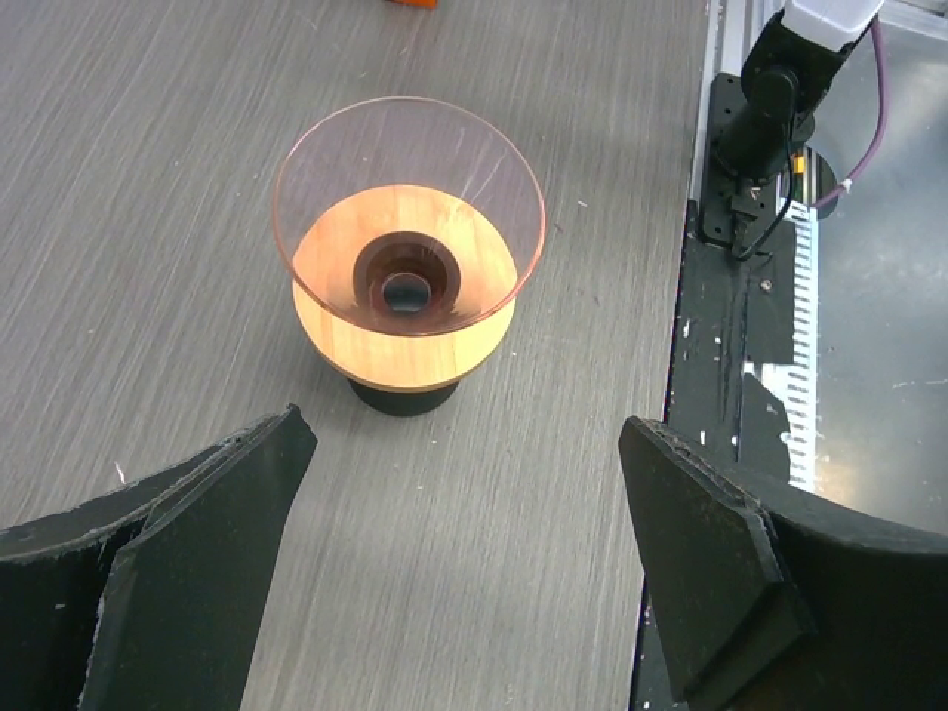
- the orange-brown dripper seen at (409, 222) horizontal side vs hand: left
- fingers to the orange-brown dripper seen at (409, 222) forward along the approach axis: 18.4 centimetres
